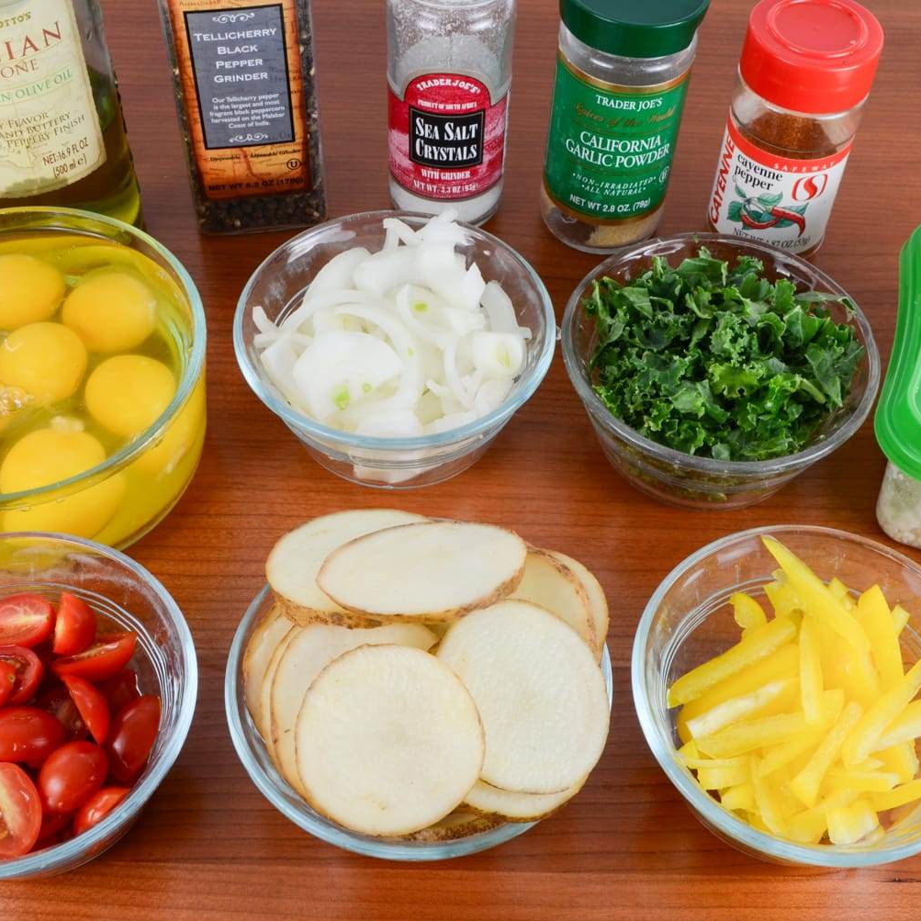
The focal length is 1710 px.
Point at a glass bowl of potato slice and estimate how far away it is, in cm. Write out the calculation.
Location: (420, 684)
Edge pixels: (229, 678), (611, 687)
Apparent span = sqrt((611 - 229)**2 + (687 - 678)**2) = 382 px
Actual span ~ 12.3 cm
Distance = focal length * actual span / apparent span = 1710 * 12.3 / 382 = 55.1 cm
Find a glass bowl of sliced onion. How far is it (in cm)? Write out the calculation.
Location: (394, 342)
Edge pixels: (232, 340), (553, 346)
Apparent span = sqrt((553 - 232)**2 + (346 - 340)**2) = 321 px
Actual span ~ 12.2 cm
Distance = focal length * actual span / apparent span = 1710 * 12.2 / 321 = 65.0 cm
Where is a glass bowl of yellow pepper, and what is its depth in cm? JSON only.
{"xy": [819, 697], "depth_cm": 54.9}
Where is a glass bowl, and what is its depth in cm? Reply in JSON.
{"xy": [45, 508], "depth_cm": 58.9}
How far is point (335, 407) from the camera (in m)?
0.632
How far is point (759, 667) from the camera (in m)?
0.569
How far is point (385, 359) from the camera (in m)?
0.633
